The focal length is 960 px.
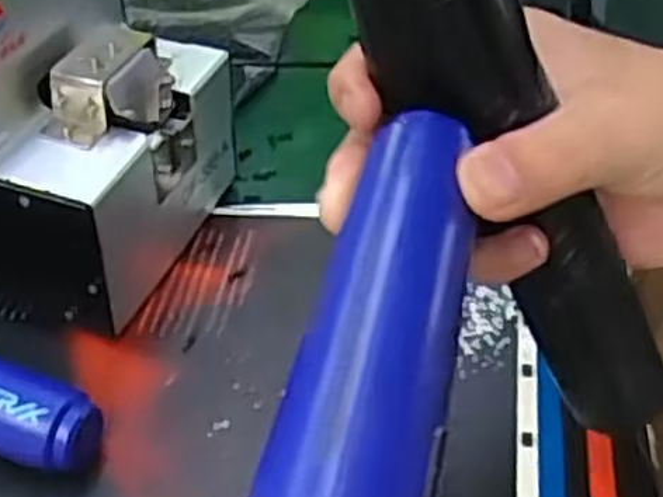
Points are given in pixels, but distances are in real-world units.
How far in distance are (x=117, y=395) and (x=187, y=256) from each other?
0.083 meters

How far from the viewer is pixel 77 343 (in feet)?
1.353

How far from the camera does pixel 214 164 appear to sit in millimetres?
456

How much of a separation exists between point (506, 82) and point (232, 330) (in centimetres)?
17.3

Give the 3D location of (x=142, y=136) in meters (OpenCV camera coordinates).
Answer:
(-0.079, -0.046, 0.392)

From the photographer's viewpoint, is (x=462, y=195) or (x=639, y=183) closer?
(x=462, y=195)

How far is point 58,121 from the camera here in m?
0.392

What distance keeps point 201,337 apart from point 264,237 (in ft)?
0.217

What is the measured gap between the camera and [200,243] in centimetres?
45.8

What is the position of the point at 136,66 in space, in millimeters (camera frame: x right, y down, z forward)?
(-83, -77, 399)

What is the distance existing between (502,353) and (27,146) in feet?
0.688

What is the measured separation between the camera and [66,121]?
0.394m

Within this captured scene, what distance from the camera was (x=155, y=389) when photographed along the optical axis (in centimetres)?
39.5

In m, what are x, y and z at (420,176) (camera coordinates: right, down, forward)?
(0.022, -0.018, 0.242)

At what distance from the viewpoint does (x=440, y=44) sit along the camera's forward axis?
269mm

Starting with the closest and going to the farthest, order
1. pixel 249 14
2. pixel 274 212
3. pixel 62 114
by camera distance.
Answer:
pixel 62 114 < pixel 274 212 < pixel 249 14

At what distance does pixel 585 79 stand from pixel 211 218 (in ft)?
0.754

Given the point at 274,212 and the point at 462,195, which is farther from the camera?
the point at 274,212

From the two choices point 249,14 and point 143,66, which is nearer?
point 143,66

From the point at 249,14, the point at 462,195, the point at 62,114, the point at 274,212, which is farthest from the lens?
the point at 249,14

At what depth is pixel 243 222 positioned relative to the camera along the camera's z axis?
1.525 ft

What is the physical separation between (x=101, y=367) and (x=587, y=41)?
0.234m

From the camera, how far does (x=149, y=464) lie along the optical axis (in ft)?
1.204
